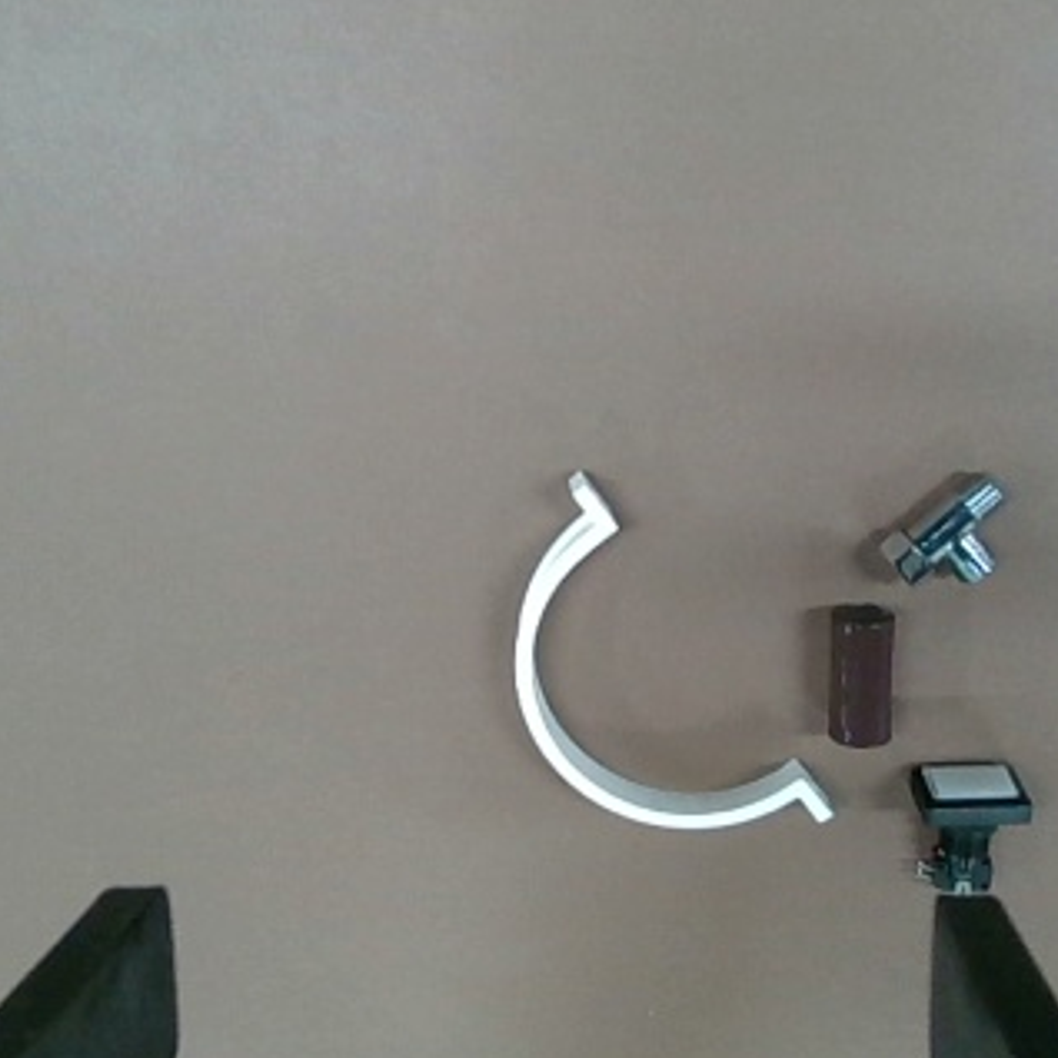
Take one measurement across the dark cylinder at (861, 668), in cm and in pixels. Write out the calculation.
Physical size ≈ 6.6 cm
Edge pixels: (861, 607), (861, 746)
Size in the image = 746 − 607 = 139 px
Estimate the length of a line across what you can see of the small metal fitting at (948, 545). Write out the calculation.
Physical size ≈ 5.5 cm
Edge pixels: (907, 579), (1000, 505)
Size in the image = √((1000 − 907)² + (579 − 505)²) = 119 px
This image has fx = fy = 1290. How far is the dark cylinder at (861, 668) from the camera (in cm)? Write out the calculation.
Depth = focal length × physical size ÷ size in the image = 1290 × 6.6 ÷ 139 = 61.3 cm
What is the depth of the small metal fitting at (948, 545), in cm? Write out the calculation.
Depth = focal length × physical size ÷ size in the image = 1290 × 5.5 ÷ 119 = 59.6 cm
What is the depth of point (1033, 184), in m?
0.566
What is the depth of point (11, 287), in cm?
56.1
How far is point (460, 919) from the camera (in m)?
0.634
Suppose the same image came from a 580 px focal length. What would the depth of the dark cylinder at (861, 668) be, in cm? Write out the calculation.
Depth = focal length × physical size ÷ size in the image = 580 × 6.6 ÷ 139 = 27.5 cm
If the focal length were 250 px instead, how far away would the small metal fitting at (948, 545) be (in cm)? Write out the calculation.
Depth = focal length × physical size ÷ size in the image = 250 × 5.5 ÷ 119 = 11.6 cm
